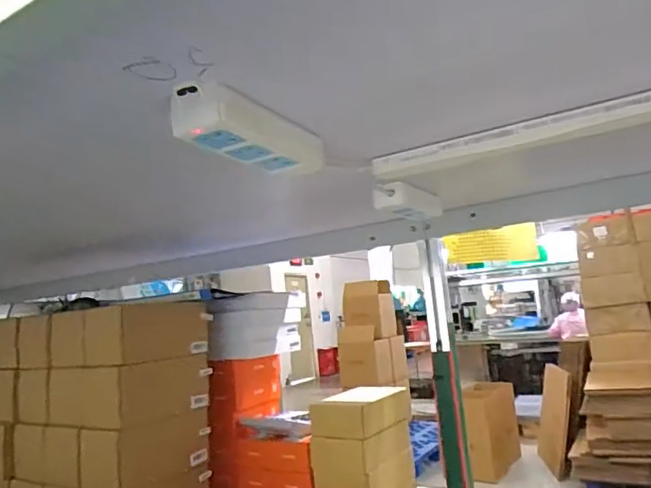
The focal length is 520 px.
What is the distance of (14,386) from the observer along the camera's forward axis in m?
1.008

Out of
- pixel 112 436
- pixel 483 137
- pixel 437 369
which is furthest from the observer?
pixel 437 369

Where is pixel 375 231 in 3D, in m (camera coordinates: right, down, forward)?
(0.103, -0.026, 1.074)

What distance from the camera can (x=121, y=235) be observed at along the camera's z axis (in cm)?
123.1

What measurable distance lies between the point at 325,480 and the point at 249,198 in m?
0.715

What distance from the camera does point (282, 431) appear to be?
40.89 inches

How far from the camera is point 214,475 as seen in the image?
1003 mm

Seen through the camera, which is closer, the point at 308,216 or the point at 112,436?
the point at 112,436

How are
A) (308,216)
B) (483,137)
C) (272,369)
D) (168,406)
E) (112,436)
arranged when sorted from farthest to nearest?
(308,216)
(272,369)
(168,406)
(112,436)
(483,137)

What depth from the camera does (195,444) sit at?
0.982 meters

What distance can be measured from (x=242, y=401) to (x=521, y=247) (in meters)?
0.656

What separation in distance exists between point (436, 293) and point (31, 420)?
0.826 metres

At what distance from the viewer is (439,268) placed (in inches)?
42.46

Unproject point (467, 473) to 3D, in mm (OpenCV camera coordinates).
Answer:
(279, 450, 1017)

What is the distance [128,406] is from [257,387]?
0.404 metres

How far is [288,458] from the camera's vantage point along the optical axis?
3.397 feet

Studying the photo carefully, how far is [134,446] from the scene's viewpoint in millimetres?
868

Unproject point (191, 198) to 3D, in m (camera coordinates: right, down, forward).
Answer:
(-0.325, -0.110, 1.255)

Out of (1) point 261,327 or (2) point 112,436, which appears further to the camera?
(1) point 261,327

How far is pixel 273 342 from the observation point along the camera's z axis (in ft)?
3.793

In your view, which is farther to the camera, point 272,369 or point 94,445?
point 272,369

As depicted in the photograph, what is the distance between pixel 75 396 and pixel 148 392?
0.485 feet

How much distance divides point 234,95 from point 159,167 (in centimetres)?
79.7
